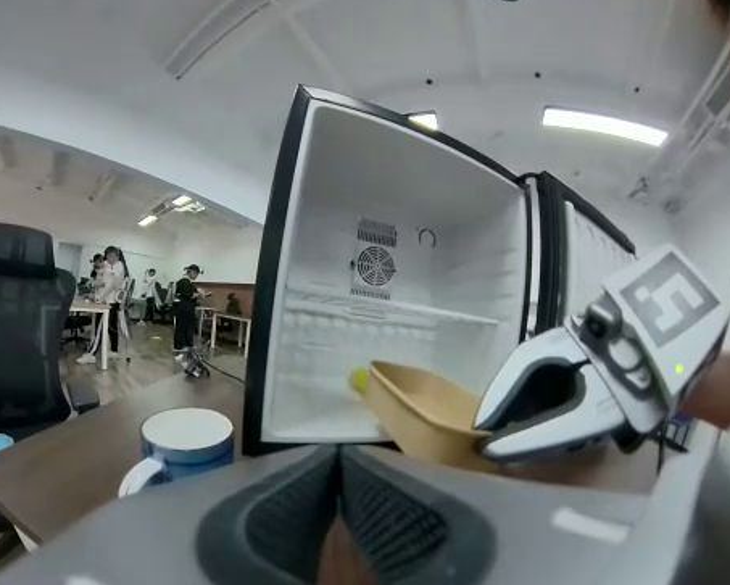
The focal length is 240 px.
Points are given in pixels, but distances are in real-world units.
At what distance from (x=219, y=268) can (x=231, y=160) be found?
7.093 feet

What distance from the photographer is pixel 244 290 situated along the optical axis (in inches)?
151.35

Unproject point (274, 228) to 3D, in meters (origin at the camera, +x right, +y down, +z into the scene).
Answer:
(-0.094, -0.071, 0.246)

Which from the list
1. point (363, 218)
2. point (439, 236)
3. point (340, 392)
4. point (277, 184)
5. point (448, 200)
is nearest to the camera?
point (277, 184)

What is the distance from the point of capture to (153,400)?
32.0cm

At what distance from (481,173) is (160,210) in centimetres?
556.4

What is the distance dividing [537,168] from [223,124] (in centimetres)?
404.6

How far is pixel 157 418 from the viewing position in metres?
0.145

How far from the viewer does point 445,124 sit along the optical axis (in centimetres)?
259.2

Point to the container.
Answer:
(432, 406)

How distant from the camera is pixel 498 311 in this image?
16.34 inches

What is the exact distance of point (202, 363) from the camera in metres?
0.538

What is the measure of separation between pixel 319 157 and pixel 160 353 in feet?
13.462

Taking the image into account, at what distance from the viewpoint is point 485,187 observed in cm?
41.4

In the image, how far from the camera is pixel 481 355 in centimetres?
43.1

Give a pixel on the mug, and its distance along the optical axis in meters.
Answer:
[186,445], 0.126 meters

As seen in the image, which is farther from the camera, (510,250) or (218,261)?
(218,261)

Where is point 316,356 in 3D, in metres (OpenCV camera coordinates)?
(-0.095, 0.127, 0.461)

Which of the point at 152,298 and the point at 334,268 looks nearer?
the point at 334,268
